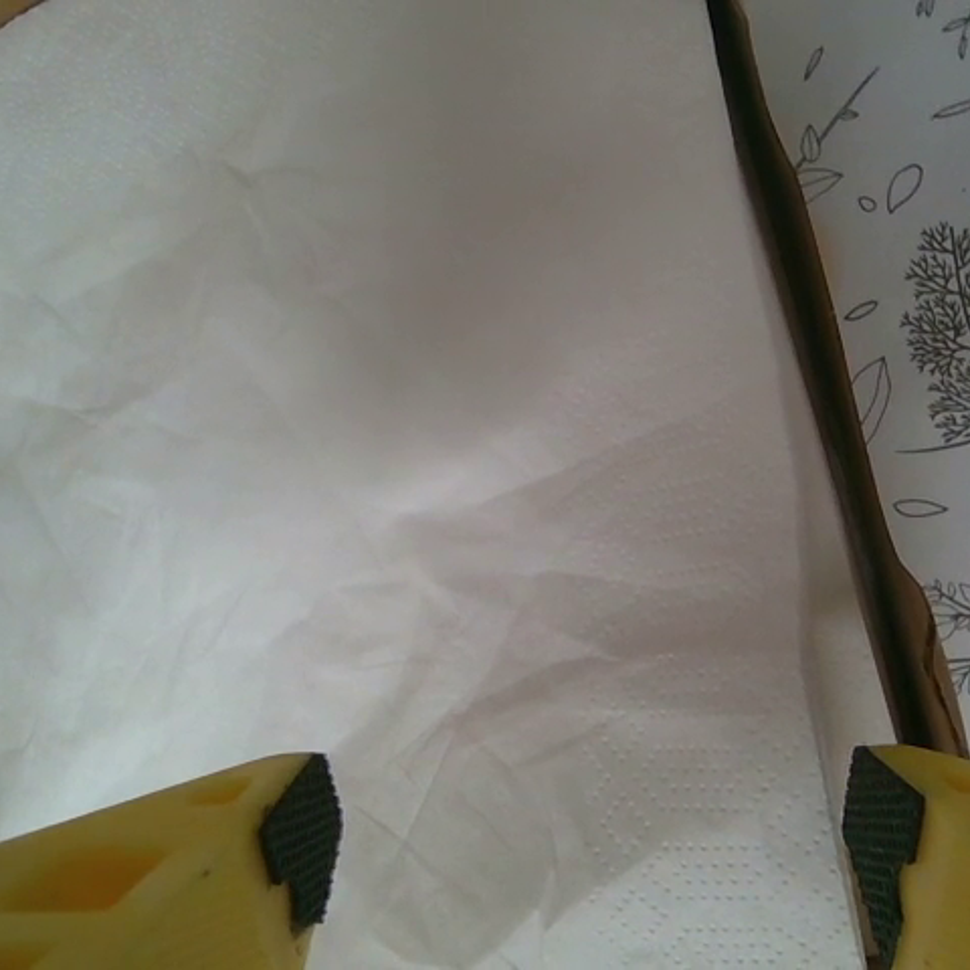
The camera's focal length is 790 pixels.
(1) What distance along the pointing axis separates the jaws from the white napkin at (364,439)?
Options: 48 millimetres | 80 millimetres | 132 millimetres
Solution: 48 millimetres
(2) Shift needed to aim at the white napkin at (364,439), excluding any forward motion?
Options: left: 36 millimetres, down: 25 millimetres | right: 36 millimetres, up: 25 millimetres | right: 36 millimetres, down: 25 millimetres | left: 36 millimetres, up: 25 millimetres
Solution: left: 36 millimetres, up: 25 millimetres
